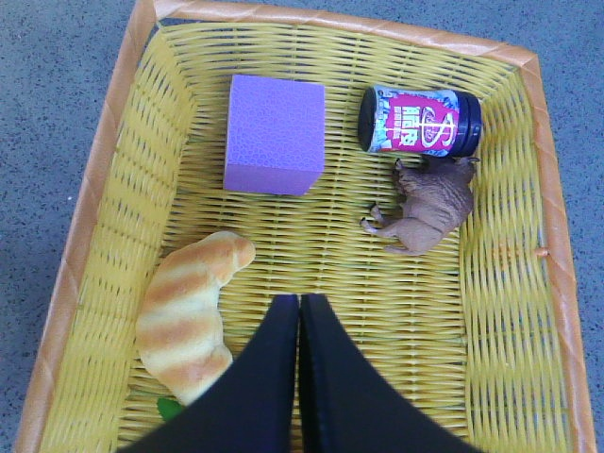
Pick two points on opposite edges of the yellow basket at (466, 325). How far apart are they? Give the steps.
True span ≈ 29.2 cm
Edge pixels: (72, 226), (565, 226)
Span in the image = 565 - 72 = 493 px
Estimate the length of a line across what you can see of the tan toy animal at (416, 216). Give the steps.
True span ≈ 8.0 cm
Edge pixels: (395, 252), (450, 158)
Span in the image = sqrt((450 - 395)^2 + (252 - 158)^2) = 109 px
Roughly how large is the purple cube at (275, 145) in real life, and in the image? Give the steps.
True span ≈ 7.6 cm
Edge pixels: (272, 192), (281, 80)
Span in the image = sqrt((281 - 272)^2 + (192 - 80)^2) = 112 px
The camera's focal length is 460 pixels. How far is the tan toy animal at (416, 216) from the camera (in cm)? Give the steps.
Depth = focal length * true span / span in the image = 460 * 8.0 / 109 = 33.8 cm
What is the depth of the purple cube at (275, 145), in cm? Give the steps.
Depth = focal length * true span / span in the image = 460 * 7.6 / 112 = 31.2 cm
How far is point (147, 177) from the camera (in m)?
0.300
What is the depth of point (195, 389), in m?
0.259
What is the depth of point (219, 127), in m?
0.346
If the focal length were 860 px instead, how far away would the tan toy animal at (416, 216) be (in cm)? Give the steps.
Depth = focal length * true span / span in the image = 860 * 8.0 / 109 = 63.1 cm
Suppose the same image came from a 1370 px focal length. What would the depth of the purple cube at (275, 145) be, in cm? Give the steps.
Depth = focal length * true span / span in the image = 1370 * 7.6 / 112 = 93.0 cm
